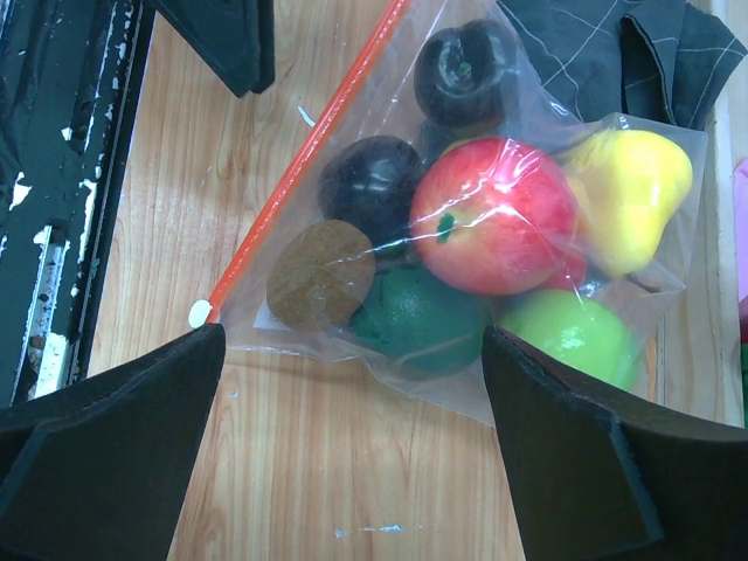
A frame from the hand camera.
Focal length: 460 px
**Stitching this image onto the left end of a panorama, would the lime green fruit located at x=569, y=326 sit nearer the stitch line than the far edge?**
Yes

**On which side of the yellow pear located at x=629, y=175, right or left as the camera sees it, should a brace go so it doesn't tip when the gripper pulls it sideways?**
Left

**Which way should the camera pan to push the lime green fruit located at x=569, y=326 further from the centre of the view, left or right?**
Left

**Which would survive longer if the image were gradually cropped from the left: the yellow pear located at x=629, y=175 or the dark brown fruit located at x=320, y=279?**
The yellow pear

